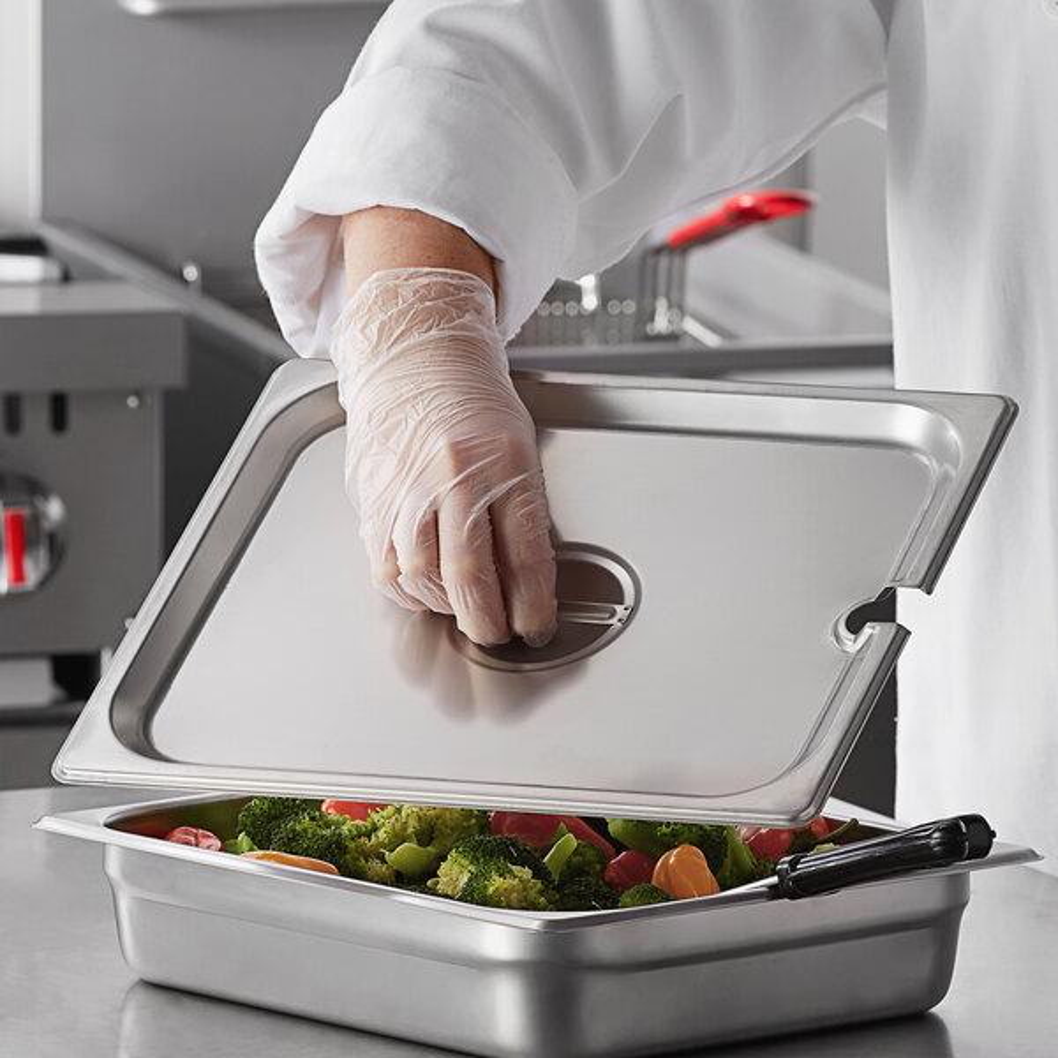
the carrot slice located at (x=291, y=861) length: 4 cm.
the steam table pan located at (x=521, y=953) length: 33 cm.
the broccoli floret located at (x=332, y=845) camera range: 119 cm.
